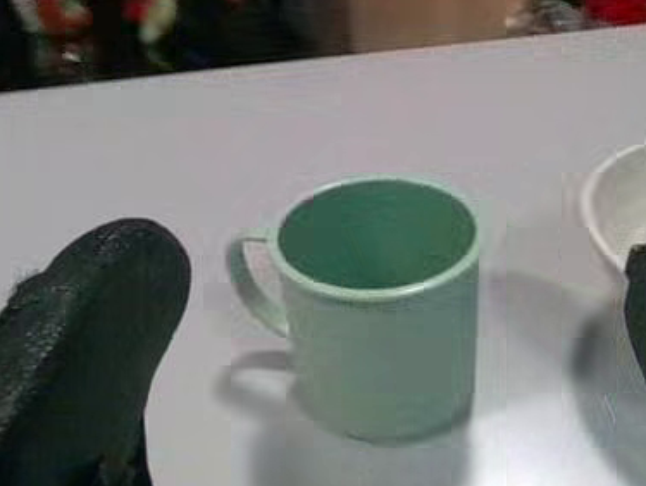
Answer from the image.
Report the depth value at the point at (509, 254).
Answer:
37.6 centimetres.
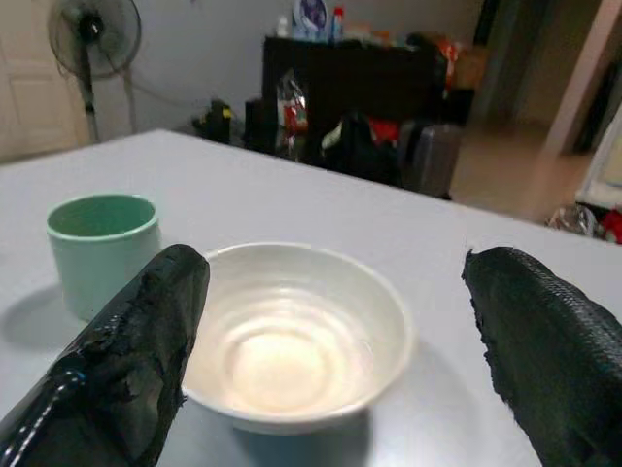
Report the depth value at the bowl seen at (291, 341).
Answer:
29.5 centimetres.
